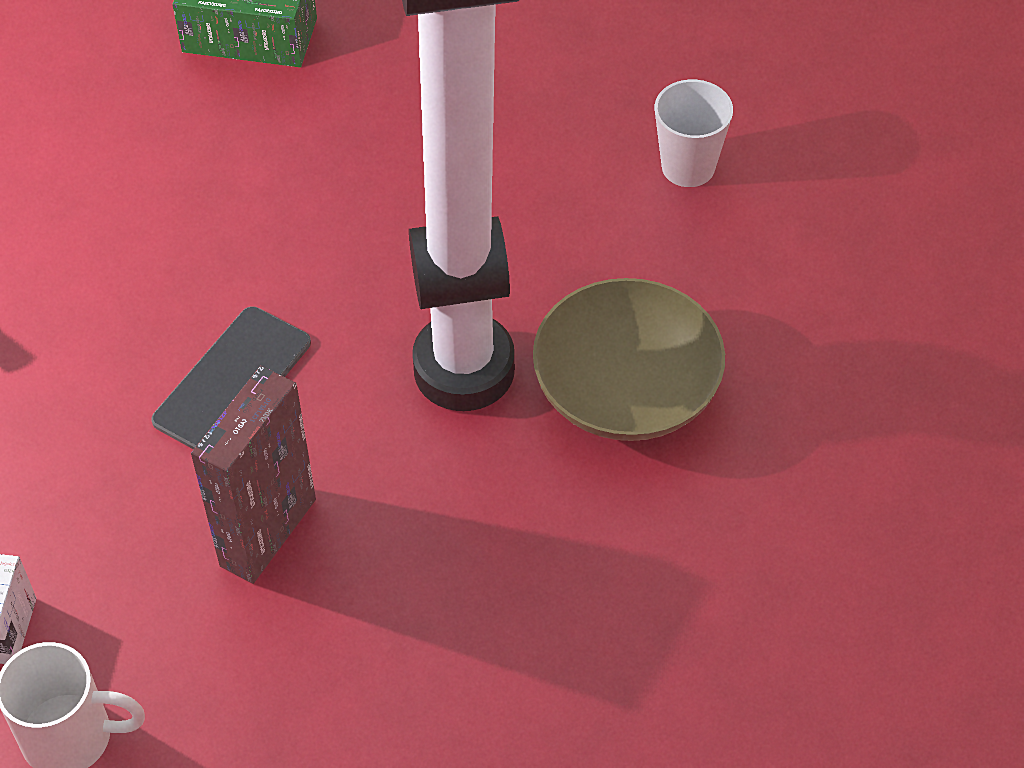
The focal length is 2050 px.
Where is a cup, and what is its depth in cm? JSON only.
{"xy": [691, 130], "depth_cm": 201.5}
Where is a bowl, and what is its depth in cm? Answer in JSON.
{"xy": [628, 358], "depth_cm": 188.4}
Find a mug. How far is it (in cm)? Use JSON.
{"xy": [50, 696], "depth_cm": 169.0}
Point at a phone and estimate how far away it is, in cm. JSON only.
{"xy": [229, 372], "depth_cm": 187.4}
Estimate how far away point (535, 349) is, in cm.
183.5
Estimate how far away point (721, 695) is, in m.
1.693
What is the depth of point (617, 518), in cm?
179.1
